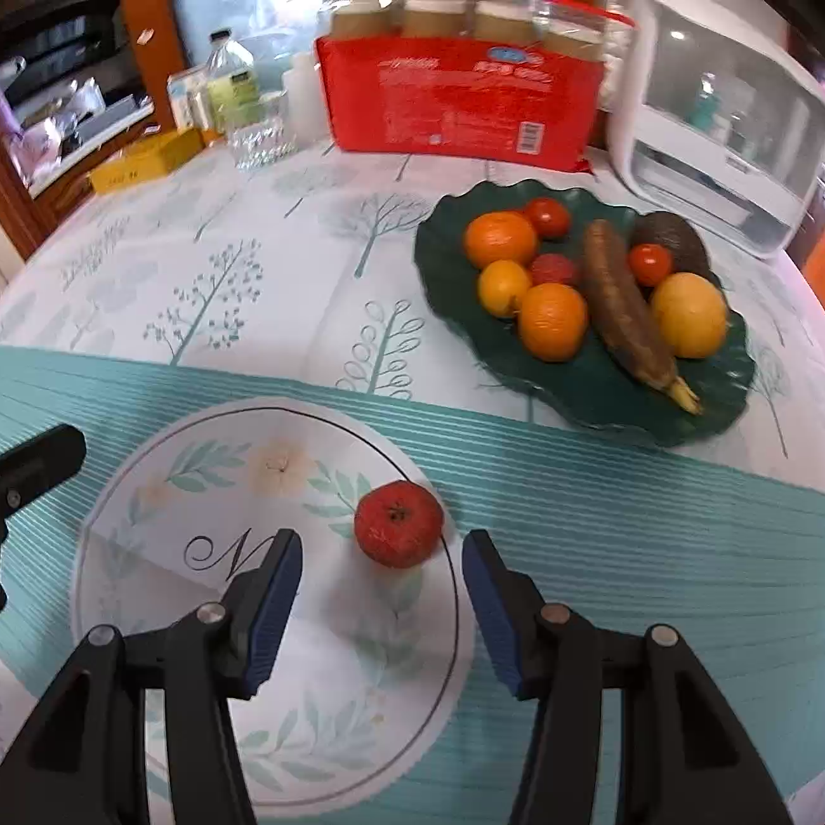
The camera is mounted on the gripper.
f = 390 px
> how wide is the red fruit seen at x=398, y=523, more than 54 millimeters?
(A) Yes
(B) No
B
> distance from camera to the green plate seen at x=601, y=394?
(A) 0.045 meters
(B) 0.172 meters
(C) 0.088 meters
B
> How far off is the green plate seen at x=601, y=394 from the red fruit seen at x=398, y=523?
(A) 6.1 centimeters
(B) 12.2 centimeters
B
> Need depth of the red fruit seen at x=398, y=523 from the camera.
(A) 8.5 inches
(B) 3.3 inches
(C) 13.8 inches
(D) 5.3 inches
D
